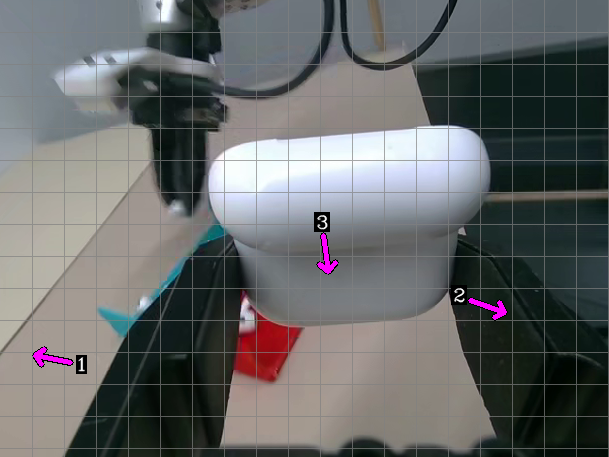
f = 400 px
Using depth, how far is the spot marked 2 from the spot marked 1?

0.353 metres.

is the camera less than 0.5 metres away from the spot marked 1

Yes.

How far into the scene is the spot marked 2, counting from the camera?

0.071 metres.

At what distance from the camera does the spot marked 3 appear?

0.086 metres.

